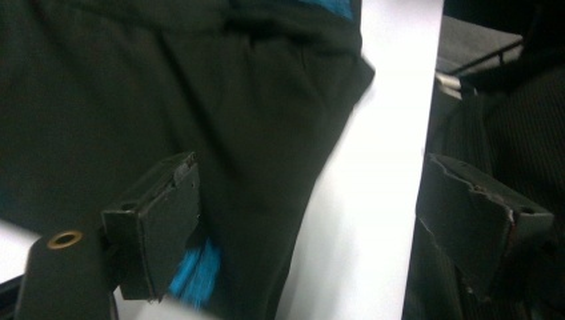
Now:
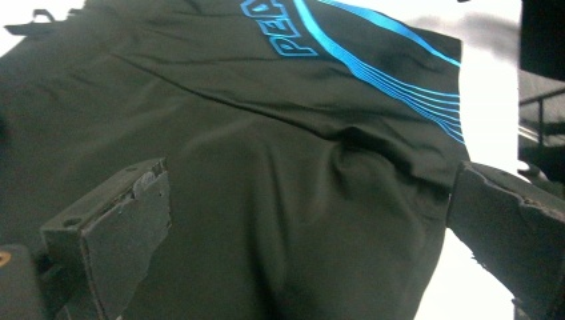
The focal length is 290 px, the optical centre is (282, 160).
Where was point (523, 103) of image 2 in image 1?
[484, 58]
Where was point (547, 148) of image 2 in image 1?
[479, 70]
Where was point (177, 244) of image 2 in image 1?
[98, 143]
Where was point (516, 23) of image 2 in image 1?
out of view
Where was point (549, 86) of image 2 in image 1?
[509, 41]
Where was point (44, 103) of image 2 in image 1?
out of view
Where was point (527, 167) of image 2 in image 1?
[458, 84]
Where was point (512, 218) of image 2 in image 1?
on the gripper
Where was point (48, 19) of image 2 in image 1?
out of view
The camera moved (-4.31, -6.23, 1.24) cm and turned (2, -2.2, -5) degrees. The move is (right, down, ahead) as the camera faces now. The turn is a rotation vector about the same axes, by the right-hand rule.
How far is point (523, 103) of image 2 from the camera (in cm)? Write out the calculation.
In image 1: (484, 58)
Lens distortion: small
Without the rotation = (484, 58) rotated by (-2, 2.2, 5) degrees = (507, 85)
Parallax in y = 85 - 103 = -18 px
Pixels from centre = 85 - 160 = -75 px
Depth = (focal length · move down - pixels from centre · move ahead) / parallax = (290 · (-6.23) - (-75) · 1.24) / (-18) = (-1806.7 - (-93)) / (-18) = -1713.7 / (-18) = 95.2 cm
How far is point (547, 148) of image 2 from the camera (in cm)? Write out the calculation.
In image 1: (479, 70)
Lens distortion: small
Without the rotation = (479, 70) rotated by (-2, 2.2, 5) degrees = (501, 97)
Parallax in y = 97 - 148 = -51 px
Pixels from centre = 97 - 160 = -63 px
Depth = (focal length · move down - pixels from centre · move ahead) / parallax = (290 · (-6.23) - (-63) · 1.24) / (-51) = (-1806.7 - (-78.12)) / (-51) = -1728.58 / (-51) = 33.9 cm
